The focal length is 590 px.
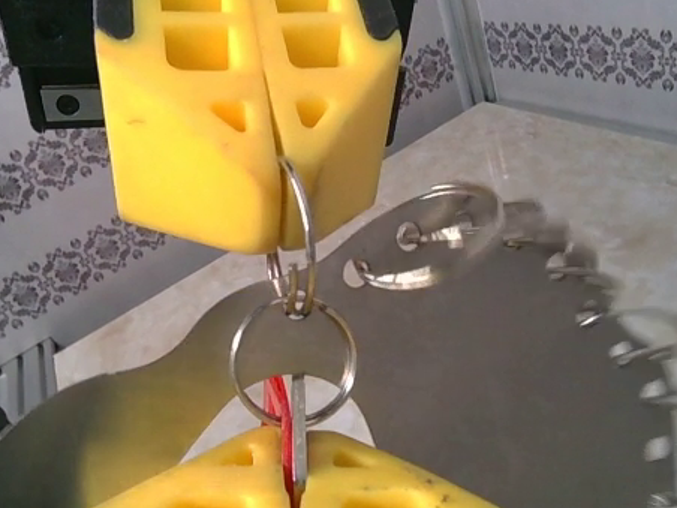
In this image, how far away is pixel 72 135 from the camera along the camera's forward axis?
0.688 metres

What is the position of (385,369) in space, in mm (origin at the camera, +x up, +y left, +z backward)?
(-100, -40, -518)

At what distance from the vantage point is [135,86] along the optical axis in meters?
0.084

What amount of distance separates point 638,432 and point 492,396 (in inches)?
3.95

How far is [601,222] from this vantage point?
59.2 cm

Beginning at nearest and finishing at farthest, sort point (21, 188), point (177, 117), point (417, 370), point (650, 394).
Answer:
1. point (177, 117)
2. point (650, 394)
3. point (417, 370)
4. point (21, 188)

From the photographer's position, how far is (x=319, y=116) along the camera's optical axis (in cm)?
9.0

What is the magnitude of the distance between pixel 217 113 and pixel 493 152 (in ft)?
2.375

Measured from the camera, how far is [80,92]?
0.149 metres

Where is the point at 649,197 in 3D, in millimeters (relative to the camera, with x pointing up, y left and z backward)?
(56, -304, -598)

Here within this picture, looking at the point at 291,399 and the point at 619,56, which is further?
the point at 619,56

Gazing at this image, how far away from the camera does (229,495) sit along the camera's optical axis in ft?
0.234

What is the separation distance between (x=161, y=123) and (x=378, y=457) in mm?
57

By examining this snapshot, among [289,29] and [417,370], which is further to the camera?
[417,370]

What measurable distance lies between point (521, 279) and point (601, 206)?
0.128 m

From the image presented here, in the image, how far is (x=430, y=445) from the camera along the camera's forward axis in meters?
0.443

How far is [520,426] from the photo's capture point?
1.433 ft

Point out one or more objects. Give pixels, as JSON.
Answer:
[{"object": "key", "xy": [280, 399]}, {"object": "small link ring", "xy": [307, 236]}, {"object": "split ring", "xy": [349, 351]}]
